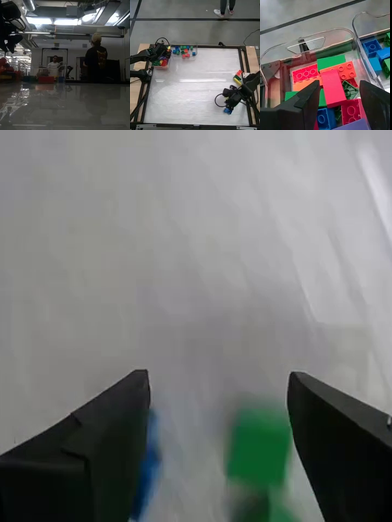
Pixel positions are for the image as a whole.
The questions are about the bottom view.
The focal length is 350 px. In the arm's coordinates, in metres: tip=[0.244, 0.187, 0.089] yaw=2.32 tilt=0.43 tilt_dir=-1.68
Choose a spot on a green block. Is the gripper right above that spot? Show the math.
Green block: at (259, 447)
Where the gripper would land: (253, 352)
Offset right in the picture ≈ 0.007 m
Offset up in the picture ≈ -0.044 m
Picture right, in the arm's axes = (cos(yaw), sin(yaw)) = (cos(2.32), sin(2.32)) = (-0.681, 0.732)
Picture up, in the arm's axes = (-sin(yaw), cos(yaw)) = (-0.732, -0.681)
Move = offset right × picture right + offset up × picture up = 0.007 × (-0.681, 0.732) + (-0.044) × (-0.732, -0.681) = (0.027, 0.035) m
New position = tip + move = (0.244, 0.187) + (0.027, 0.035) = (0.271, 0.222) m
Length of the move = √(0.027² + 0.035²) = 0.044 m
Lined up (within 0.02 m)? 0.044 ≥ 0.02, so no
